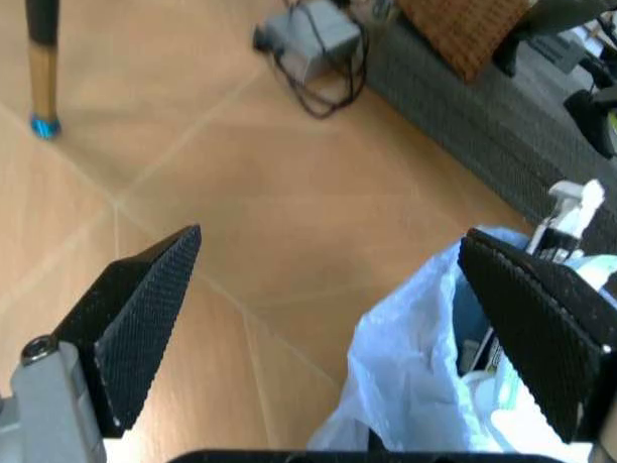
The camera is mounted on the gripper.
What's the spatial distance between the surface at (11, 174) and the surface at (164, 107)? In millimeters, please. A rough figure will do.
Answer: ~209 mm
What's the spatial distance between the surface at (413, 136) and the surface at (283, 275)? In millimeters, please. A rough figure will do.
Answer: ~475 mm
What's the spatial distance between the surface at (114, 130) and the surface at (525, 96)? In millimeters, please. A rough figure will do.
Answer: ~926 mm
Work out how far the surface at (11, 174) is from the camera's viewpoint. In millimeters, please. A rough figure will do.
Answer: ~375 mm
How far off is the surface at (283, 275) from whoever took this picture? In millimeters, please. A rough figure will do.
Answer: ~454 mm
Depth ordering question: the surface at (114, 130) in front of the surface at (525, 96) relative to the camera?
Answer: yes
Is the surface at (413, 136) set back farther from the camera than the surface at (83, 60)?
Answer: yes
How far into the scene is the surface at (164, 107), counting from the camera? In millimeters, please. A rough figure will do.
Answer: ~518 mm
